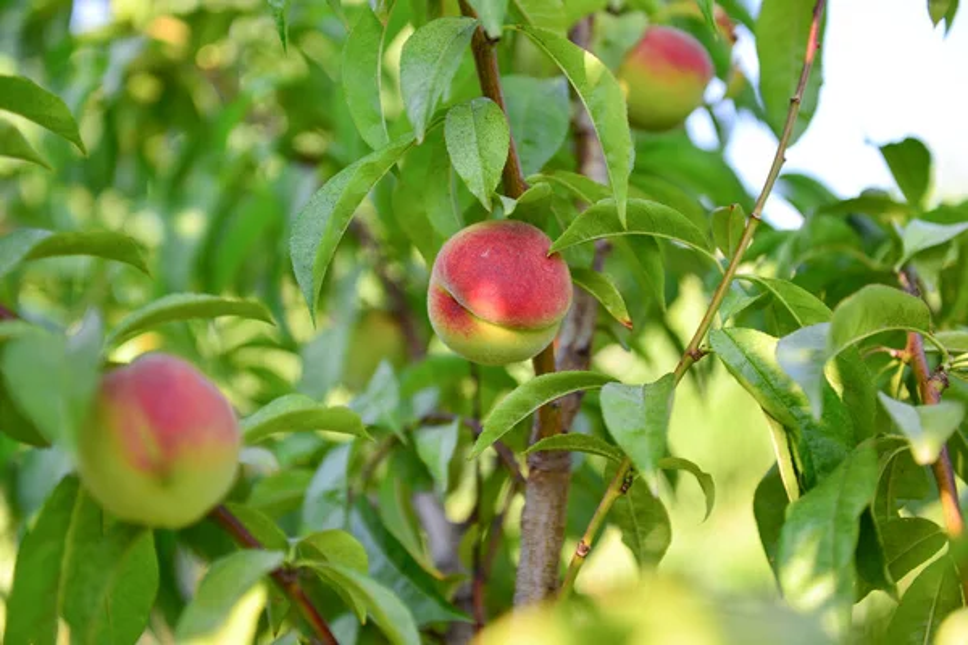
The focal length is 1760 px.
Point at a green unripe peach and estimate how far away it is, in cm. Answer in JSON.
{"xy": [158, 444], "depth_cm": 64.6}
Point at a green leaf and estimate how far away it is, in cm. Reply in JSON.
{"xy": [596, 105], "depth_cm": 75.1}
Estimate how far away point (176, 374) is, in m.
0.66
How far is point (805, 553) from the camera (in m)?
0.69
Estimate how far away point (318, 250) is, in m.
0.77
